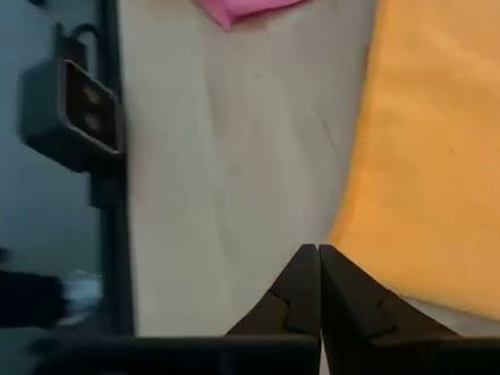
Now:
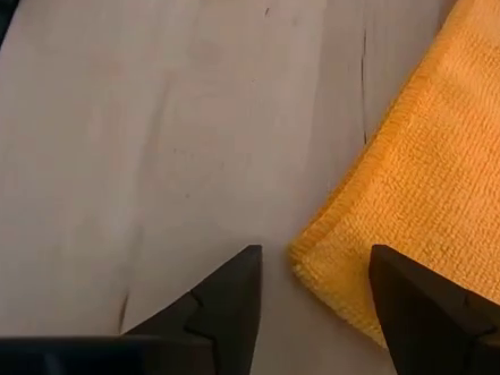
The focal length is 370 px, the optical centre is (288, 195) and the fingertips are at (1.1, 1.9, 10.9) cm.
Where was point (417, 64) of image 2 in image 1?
[358, 110]
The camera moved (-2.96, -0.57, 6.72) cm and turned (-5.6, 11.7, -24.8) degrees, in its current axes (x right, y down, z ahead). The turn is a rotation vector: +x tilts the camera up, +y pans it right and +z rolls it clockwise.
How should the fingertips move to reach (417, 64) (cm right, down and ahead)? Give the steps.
Same point in image 1: (358, 110)
Lens distortion: small
Without the rotation = (358, 110) rotated by (5.6, -11.7, 24.8) degrees = (321, 96)
Parallax in x = 321 - 417 = -96 px
Pixels from centre = 321 - 288 = 33 px
Depth = (focal length * move right - pixels from centre * move ahead) / parallax = (370 * (-2.96) - 33 * 6.72) / (-96) = (-1095.2 - 221.76) / (-96) = -1316.96 / (-96) = 13.7 cm
Right of the camera = (x - centre x) * depth / focal length = (417 - 288) * 13.7 / 370 = 4.8 cm
Down from the camera = (y - centre y) * depth / focal length = (64 - 195) * 13.7 / 370 = -4.9 cm
From the fingertips = (right, down, depth) - fingertips = (4.8, -4.9, 13.7) - (1.1, 1.9, 10.9) = (3.7, -6.8, 2.8) cm
Between the fingers? no
